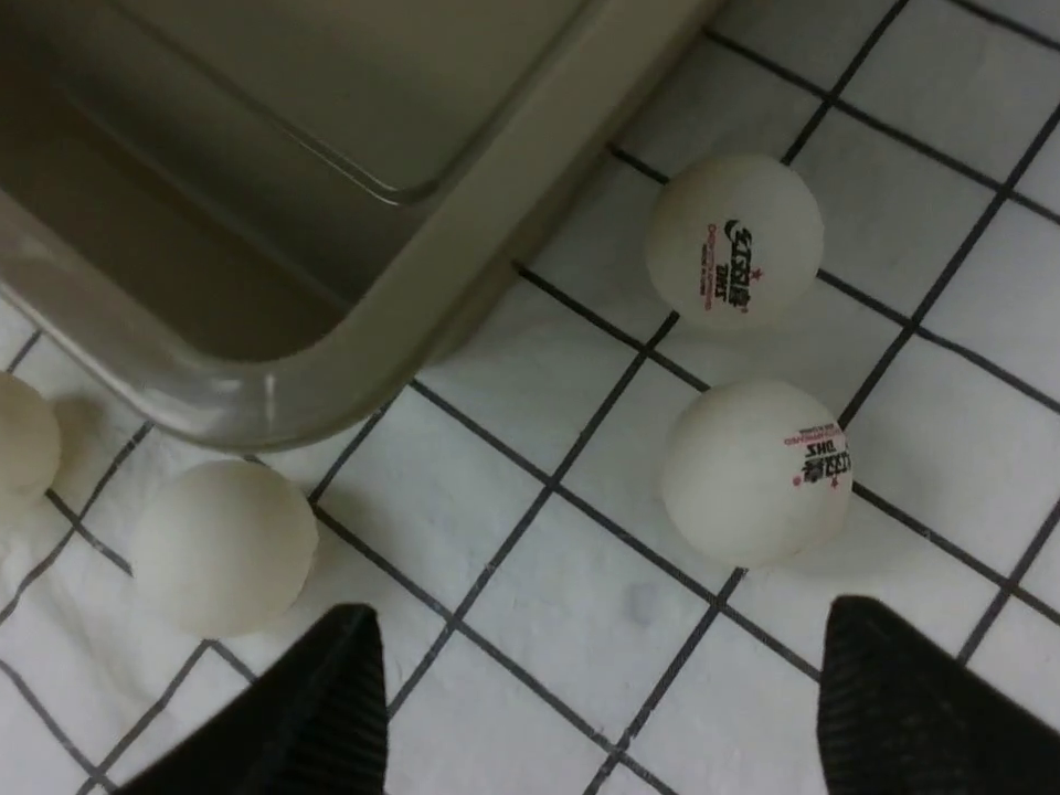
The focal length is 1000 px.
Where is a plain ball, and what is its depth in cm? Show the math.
Location: (228, 526)
Edge pixels: (177, 625), (271, 469)
Size in the image = √((271 - 177)² + (625 - 469)²) = 182 px
Real size ≈ 4.0 cm
Depth = focal length · real size / size in the image = 1000 · 4.0 / 182 = 22.0 cm
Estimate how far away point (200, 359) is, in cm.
16.7
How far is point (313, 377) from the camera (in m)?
0.161
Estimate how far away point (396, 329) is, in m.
0.160
